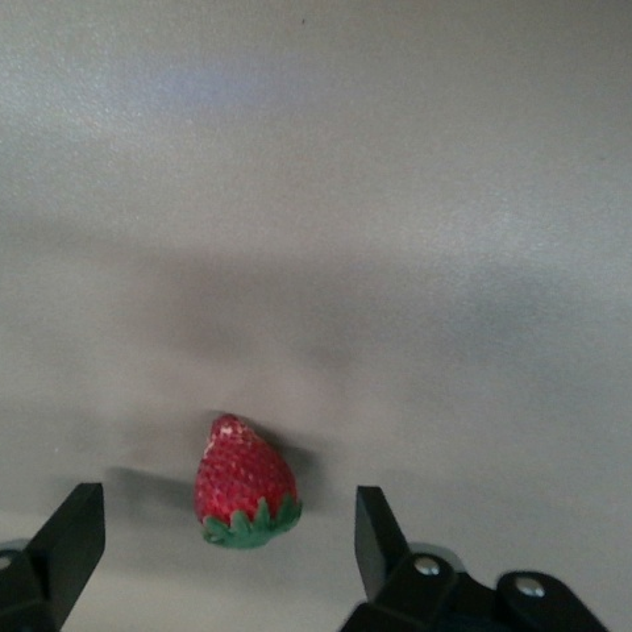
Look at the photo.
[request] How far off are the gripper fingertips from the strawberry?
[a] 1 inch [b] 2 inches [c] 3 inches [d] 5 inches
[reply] [a]
